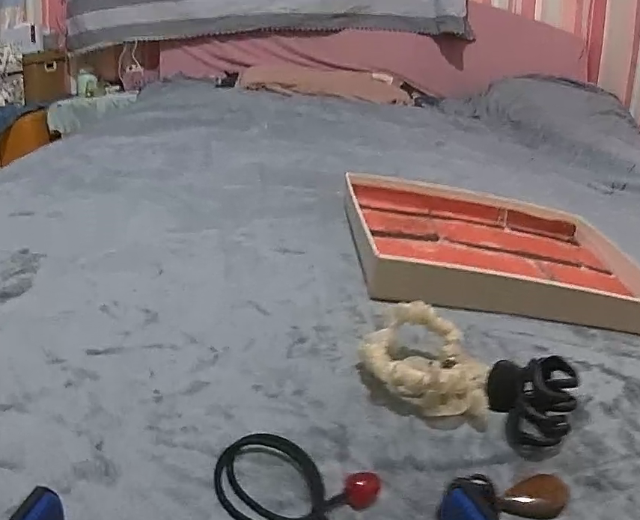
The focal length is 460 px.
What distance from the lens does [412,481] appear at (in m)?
0.20

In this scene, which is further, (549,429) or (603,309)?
(603,309)

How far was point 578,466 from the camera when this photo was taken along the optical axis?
21.1 centimetres

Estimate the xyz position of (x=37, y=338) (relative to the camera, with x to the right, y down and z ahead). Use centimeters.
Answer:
(-17.9, 4.4, 25.2)

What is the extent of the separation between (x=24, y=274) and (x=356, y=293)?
26.9 cm

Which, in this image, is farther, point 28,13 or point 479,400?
point 28,13

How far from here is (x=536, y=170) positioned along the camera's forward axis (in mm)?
975

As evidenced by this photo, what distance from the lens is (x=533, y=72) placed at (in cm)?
187.8

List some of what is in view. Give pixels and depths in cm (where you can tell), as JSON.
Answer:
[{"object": "brown teardrop pendant", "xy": [536, 496], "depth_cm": 18.5}, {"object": "cream scrunchie", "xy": [421, 362]}, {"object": "cream tray", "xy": [510, 295], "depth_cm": 34.0}]

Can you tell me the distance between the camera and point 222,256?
0.38 meters

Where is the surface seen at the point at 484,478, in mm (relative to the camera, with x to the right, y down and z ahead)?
(85, 102, 199)

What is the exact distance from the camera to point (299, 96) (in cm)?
152.9

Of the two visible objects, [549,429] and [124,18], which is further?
[124,18]

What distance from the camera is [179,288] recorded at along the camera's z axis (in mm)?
325

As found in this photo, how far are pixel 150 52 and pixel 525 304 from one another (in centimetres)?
199.1

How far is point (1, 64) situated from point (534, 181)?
2.03m

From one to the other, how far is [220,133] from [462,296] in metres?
0.65

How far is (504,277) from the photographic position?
1.095ft
